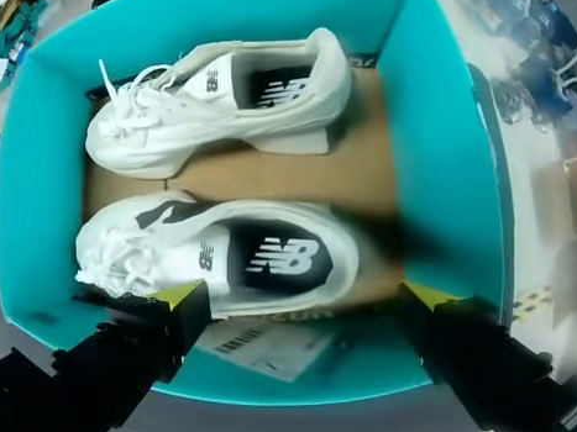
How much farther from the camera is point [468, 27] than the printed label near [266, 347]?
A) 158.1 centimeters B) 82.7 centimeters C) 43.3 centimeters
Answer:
B) 82.7 centimeters
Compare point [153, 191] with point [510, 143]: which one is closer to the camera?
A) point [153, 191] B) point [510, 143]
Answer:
A) point [153, 191]
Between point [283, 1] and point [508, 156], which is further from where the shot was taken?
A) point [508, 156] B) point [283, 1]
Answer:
A) point [508, 156]
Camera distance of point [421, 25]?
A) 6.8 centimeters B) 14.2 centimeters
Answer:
B) 14.2 centimeters
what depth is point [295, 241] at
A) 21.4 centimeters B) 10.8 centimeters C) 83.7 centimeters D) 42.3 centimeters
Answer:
A) 21.4 centimeters
